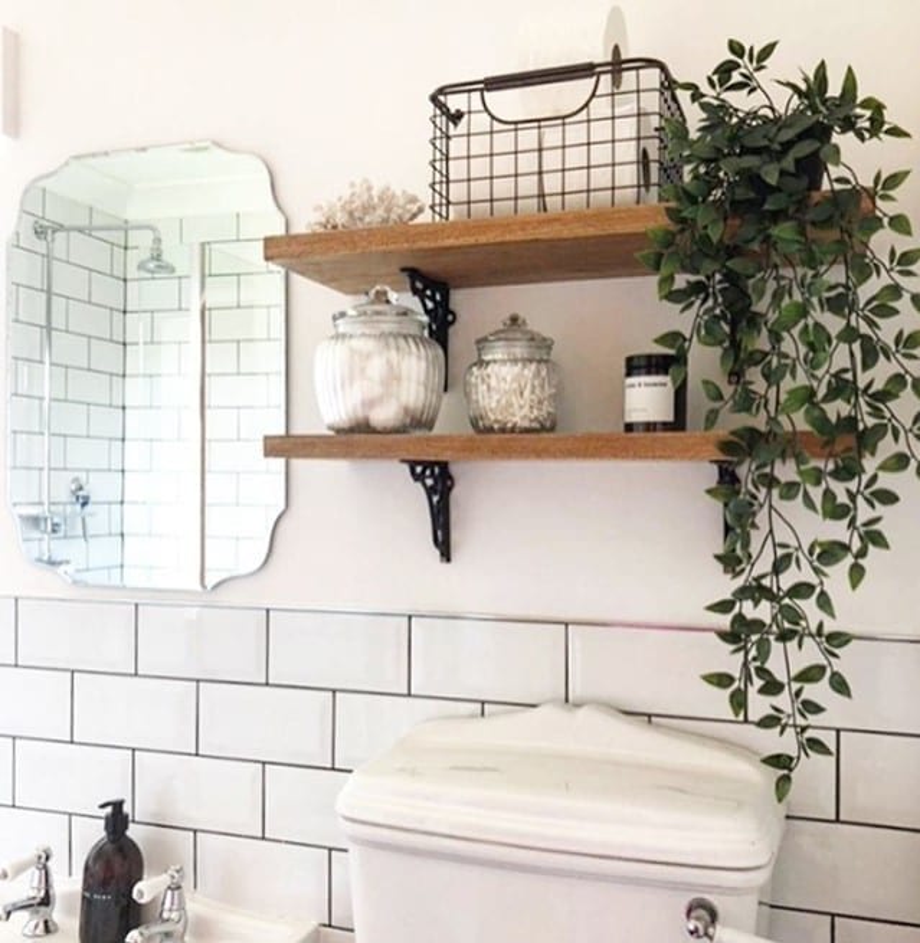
The glass jar filled with cotton buds @ 379,369 appears at a camera distance of 6 ft.
Taking its longest dimension, the metal mesh basket @ 553,140 measures about 1 ft.
